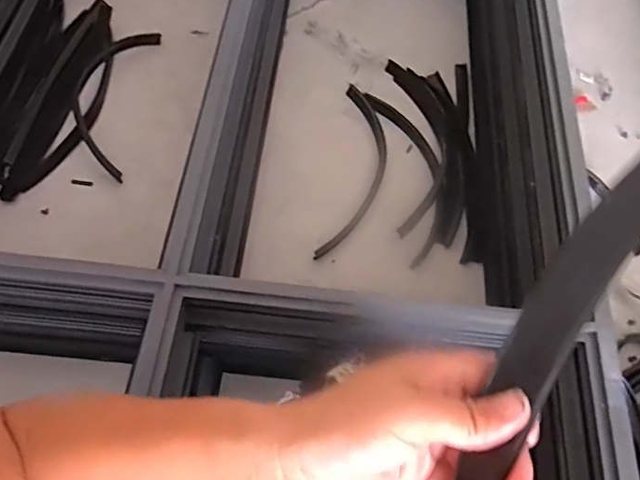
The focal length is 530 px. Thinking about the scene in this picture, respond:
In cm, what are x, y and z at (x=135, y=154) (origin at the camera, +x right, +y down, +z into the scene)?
(-40.2, -17.9, 118.3)

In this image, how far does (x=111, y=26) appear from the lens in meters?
1.360

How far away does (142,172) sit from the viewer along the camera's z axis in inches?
45.67

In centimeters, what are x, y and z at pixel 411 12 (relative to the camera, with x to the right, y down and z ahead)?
(25.1, -61.4, 154.2)

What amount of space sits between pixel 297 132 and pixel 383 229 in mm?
281

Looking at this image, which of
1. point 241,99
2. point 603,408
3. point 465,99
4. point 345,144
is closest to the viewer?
point 603,408

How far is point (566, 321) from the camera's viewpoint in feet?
0.815

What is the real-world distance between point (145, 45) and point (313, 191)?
23.69 inches

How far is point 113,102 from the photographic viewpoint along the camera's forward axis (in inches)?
50.05

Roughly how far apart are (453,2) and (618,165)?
2.115ft

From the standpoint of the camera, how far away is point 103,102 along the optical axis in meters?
1.267

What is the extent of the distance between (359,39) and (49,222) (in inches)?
35.15

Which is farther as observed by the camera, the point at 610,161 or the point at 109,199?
the point at 610,161

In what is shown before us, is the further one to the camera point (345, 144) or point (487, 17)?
point (487, 17)

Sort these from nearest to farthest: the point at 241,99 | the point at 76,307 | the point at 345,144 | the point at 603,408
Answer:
the point at 603,408 < the point at 76,307 < the point at 241,99 < the point at 345,144

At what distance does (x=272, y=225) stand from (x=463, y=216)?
0.403m

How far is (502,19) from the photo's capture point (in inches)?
51.46

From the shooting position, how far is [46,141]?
1.198m

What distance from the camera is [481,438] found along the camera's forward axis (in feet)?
0.771

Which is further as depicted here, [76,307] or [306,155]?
[306,155]

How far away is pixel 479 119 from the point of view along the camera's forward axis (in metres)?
1.305

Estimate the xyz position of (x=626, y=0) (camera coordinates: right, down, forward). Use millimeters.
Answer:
(897, -689, 1646)

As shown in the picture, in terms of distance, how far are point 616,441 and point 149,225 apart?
914 millimetres
